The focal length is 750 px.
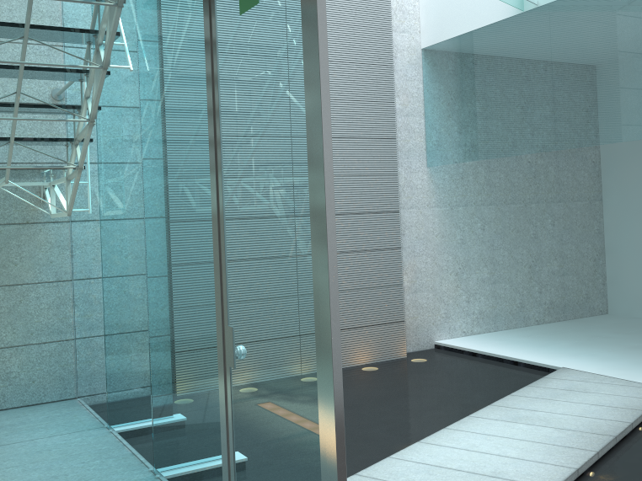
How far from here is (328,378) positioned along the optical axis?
2.02 meters

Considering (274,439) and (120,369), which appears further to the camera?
(120,369)

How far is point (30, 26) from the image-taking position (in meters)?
3.39

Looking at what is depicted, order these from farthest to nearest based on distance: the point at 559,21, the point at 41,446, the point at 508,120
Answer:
1. the point at 508,120
2. the point at 559,21
3. the point at 41,446

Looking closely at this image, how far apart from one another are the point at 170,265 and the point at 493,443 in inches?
72.0

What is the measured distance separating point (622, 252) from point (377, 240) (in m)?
2.99

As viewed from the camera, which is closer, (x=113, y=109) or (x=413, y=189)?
(x=113, y=109)

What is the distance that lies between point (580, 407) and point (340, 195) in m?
2.57

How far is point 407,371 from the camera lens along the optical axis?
5.84m

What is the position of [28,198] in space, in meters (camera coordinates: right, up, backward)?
(-1.96, 0.29, -5.10)

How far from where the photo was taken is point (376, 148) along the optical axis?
6198 millimetres

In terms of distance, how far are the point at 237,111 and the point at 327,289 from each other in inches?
31.8

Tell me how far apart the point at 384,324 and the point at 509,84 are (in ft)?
7.22

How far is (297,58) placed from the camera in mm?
2085

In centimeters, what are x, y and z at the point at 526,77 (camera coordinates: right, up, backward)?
(155, 123, -551)

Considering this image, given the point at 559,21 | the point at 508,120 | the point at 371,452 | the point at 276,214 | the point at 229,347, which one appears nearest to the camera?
the point at 276,214

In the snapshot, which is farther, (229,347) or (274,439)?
(229,347)

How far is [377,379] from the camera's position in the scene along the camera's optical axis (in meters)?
5.60

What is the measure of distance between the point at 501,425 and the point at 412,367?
193 cm

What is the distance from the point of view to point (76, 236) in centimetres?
504

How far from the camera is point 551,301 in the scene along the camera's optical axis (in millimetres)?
7425

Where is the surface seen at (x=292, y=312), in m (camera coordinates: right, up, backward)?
(-0.08, -0.21, -2.20)

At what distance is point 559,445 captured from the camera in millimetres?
3662
